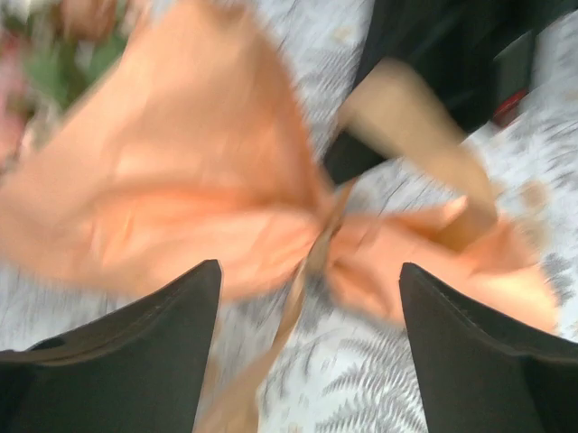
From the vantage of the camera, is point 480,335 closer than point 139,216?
Yes

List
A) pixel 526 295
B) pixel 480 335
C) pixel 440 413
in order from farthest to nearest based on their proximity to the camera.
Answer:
pixel 526 295 > pixel 440 413 > pixel 480 335

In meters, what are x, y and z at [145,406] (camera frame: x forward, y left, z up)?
(0.086, 0.031, -0.041)

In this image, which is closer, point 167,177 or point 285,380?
point 167,177

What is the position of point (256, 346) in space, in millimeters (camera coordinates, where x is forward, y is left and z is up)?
(338, 28, -113)

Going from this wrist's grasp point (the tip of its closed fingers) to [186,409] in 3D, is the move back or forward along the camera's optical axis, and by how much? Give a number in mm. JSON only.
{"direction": "back", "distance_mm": 37}

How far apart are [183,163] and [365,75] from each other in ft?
0.419

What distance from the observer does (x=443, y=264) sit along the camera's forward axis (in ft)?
0.834

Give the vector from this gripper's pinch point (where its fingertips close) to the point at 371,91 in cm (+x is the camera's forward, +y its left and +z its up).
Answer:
(1.7, -2.7, 7.4)

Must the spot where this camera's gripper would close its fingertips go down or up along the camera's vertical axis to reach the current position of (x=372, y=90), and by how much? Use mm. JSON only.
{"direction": "up", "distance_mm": 75}

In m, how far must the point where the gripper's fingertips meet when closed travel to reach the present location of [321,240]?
0.155

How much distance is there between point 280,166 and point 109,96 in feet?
0.450

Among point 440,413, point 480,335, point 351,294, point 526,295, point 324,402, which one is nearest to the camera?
point 480,335

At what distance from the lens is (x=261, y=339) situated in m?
0.339

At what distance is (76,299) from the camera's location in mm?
353

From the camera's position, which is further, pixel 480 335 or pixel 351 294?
pixel 351 294

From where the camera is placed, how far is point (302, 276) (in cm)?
31.4

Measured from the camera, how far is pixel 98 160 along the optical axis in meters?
0.216

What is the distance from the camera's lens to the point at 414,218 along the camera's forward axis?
0.919 ft

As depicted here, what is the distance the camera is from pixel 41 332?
34.8cm

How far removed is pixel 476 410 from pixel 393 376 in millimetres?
274

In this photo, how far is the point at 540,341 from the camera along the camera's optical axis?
2.88 inches

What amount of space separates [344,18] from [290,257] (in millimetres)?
270

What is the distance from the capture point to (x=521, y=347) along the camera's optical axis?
69 millimetres

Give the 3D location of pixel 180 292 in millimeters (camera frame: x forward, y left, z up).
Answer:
(110, 30, -21)

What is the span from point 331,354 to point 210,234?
0.153 metres

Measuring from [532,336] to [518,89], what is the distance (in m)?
0.129
